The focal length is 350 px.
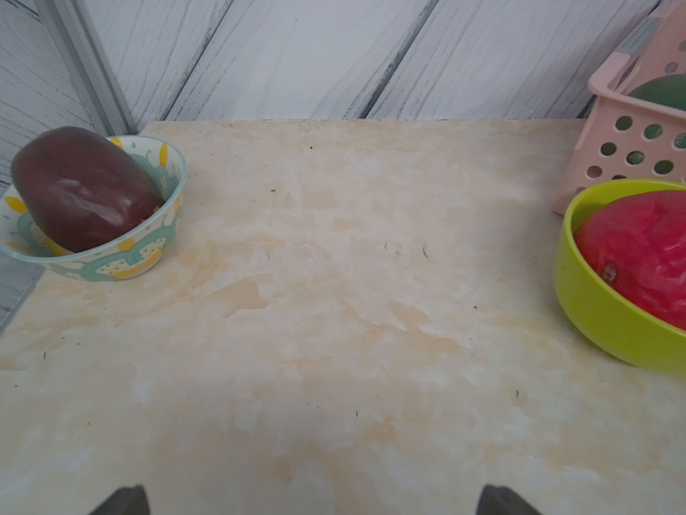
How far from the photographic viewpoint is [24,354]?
0.622 feet

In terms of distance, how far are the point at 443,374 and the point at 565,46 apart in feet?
1.072

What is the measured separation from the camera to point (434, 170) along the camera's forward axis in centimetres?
32.4

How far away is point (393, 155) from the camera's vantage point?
338 mm

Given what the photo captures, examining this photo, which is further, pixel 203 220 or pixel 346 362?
pixel 203 220

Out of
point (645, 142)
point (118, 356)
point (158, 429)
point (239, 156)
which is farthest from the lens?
point (239, 156)

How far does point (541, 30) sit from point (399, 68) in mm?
122

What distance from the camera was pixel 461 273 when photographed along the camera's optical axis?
247mm

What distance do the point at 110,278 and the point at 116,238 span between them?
0.091 ft

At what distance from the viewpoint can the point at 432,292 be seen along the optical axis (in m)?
0.235

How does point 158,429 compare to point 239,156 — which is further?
point 239,156

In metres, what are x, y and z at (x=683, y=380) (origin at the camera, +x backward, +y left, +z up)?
(-0.204, -0.177, -0.062)

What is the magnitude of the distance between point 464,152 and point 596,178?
10.9 centimetres

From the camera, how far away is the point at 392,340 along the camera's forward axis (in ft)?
0.691

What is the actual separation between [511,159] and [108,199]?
1.044ft

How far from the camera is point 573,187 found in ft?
0.892

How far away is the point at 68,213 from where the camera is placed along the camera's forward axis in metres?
0.190

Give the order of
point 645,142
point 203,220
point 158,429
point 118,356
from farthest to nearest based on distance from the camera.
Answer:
point 203,220, point 645,142, point 118,356, point 158,429

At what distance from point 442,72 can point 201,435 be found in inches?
14.54

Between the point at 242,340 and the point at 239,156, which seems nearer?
the point at 242,340

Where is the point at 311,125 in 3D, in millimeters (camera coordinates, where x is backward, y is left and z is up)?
(-374, 34, 123)

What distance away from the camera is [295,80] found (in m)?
0.381

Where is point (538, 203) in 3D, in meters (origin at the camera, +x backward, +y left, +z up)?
(-0.297, -0.147, 0.036)
